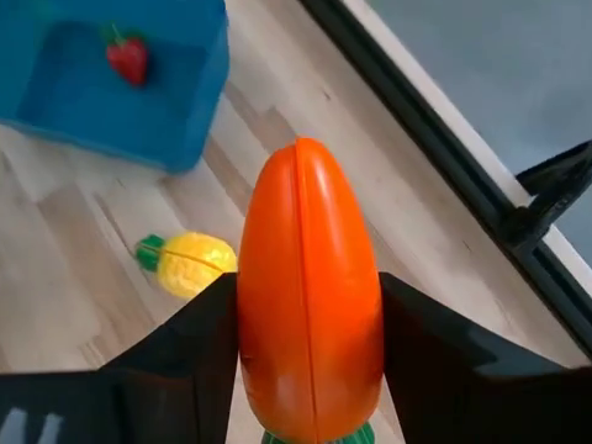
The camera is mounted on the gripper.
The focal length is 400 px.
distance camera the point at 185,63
Around 33.0 cm
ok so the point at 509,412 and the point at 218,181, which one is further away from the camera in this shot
The point at 218,181
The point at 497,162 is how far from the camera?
Around 30.9 cm
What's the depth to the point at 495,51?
Around 124.4 cm
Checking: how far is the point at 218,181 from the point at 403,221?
Around 14.6 cm
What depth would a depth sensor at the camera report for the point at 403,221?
Around 30.8 cm
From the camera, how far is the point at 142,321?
Around 29.9 cm
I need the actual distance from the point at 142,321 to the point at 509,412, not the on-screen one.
Around 28.9 cm
